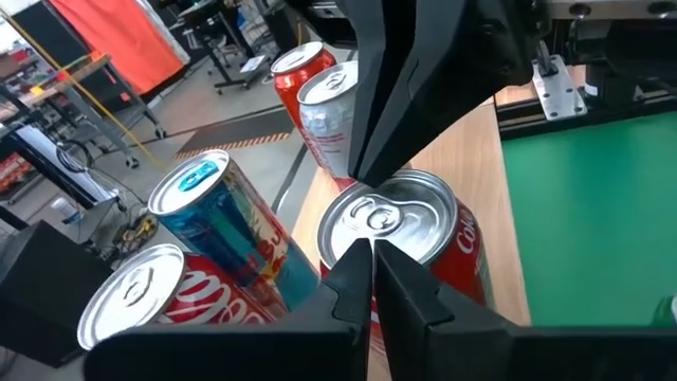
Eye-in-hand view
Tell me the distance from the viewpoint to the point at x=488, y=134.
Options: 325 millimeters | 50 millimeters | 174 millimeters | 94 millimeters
325 millimeters
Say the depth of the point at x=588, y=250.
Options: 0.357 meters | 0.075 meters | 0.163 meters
0.357 meters
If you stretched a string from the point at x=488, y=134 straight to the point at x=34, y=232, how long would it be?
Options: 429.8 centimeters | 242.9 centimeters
242.9 centimeters
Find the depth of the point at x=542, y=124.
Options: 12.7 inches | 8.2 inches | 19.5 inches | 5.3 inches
19.5 inches
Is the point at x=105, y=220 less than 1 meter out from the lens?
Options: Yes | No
No
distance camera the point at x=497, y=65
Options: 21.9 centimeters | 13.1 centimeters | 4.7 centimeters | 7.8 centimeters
13.1 centimeters
